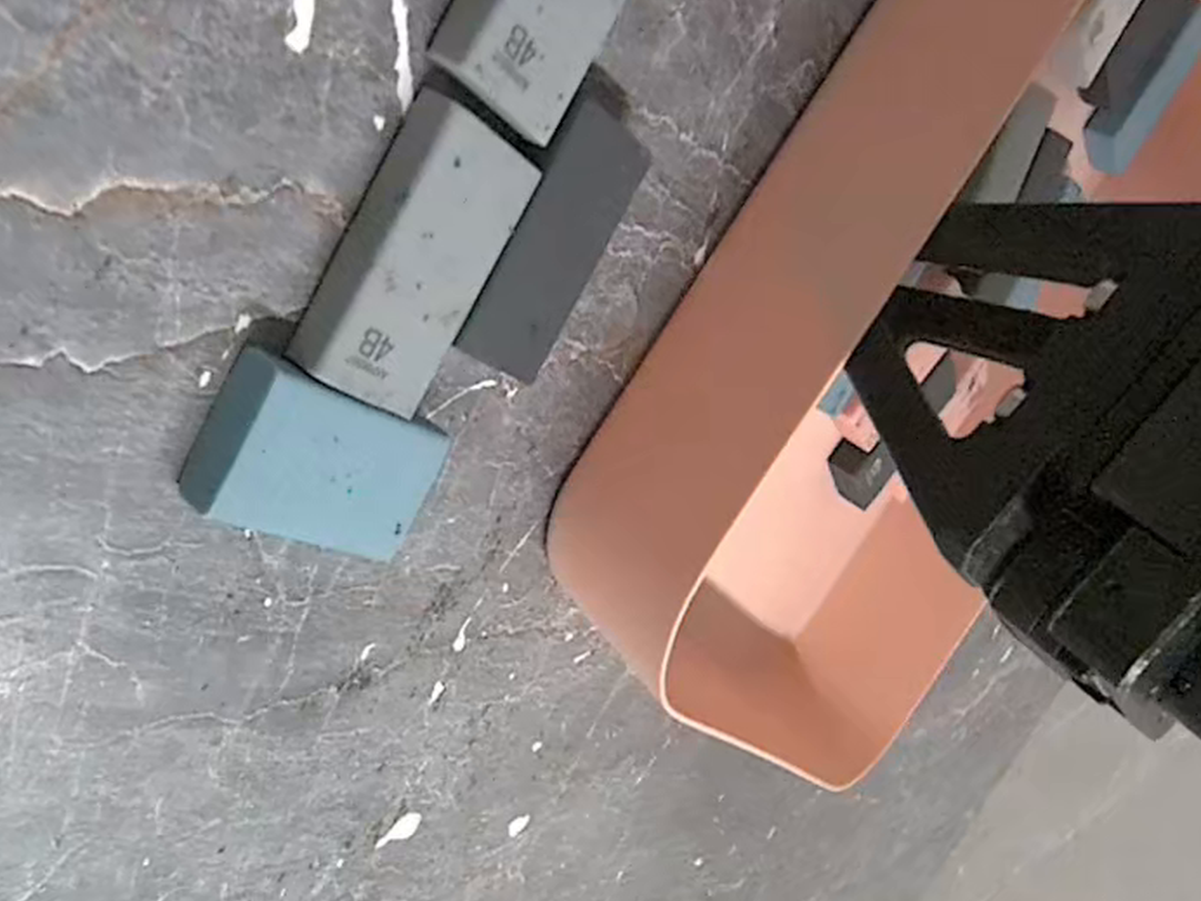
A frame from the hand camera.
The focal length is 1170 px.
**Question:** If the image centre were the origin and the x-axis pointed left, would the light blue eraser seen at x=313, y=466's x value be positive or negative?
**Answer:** positive

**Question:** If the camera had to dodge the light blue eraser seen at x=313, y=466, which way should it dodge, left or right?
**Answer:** right

